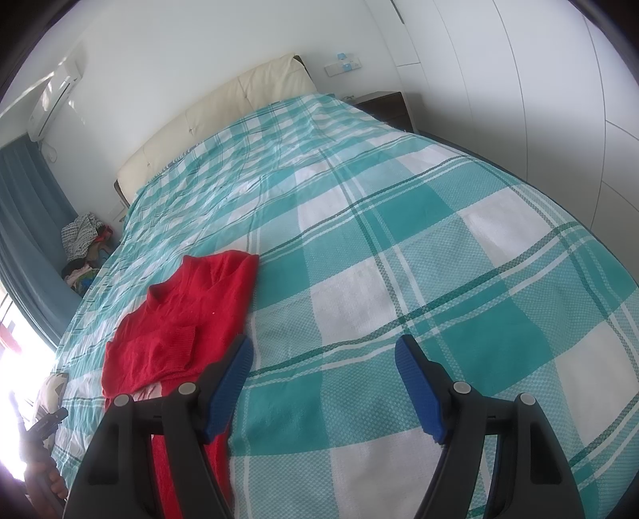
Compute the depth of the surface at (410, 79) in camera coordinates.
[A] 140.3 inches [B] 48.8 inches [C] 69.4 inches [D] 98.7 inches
B
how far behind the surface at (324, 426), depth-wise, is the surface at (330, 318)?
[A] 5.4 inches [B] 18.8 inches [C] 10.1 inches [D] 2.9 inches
D
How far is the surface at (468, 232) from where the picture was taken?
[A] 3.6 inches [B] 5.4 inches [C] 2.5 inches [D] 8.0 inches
D
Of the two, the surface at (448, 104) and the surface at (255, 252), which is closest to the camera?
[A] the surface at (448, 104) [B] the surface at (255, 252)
B
